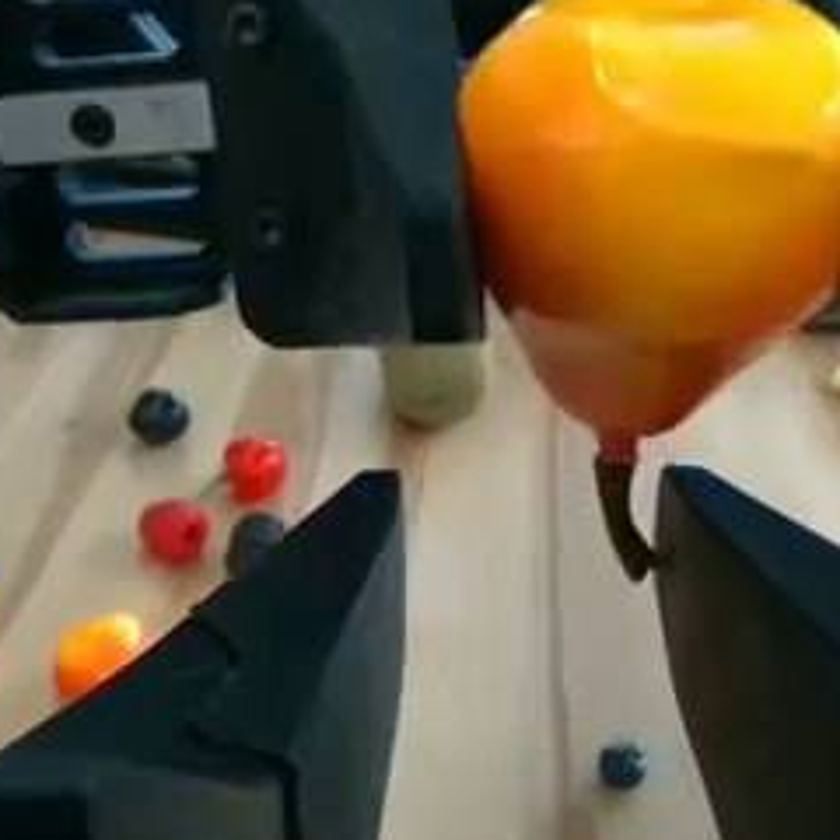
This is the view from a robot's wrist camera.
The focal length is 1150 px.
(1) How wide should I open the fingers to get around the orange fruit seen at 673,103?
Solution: 0.029 m
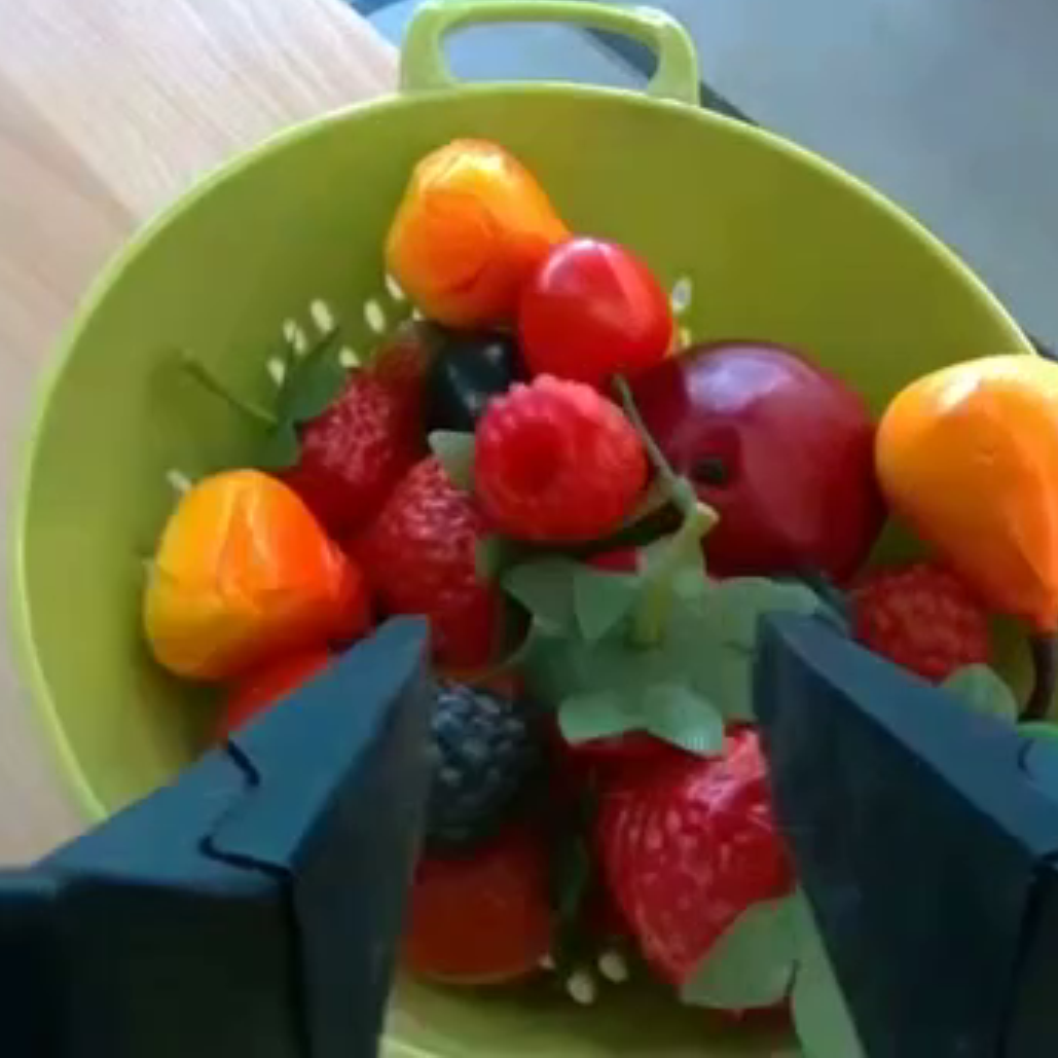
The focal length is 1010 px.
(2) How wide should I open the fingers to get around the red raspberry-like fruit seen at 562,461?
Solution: 0.023 m
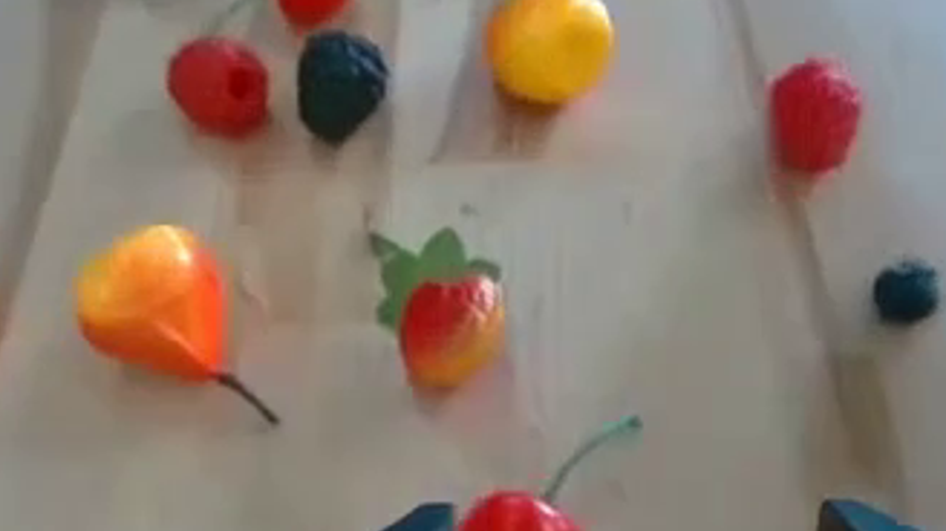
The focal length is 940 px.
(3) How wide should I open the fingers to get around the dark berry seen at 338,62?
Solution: 0.021 m
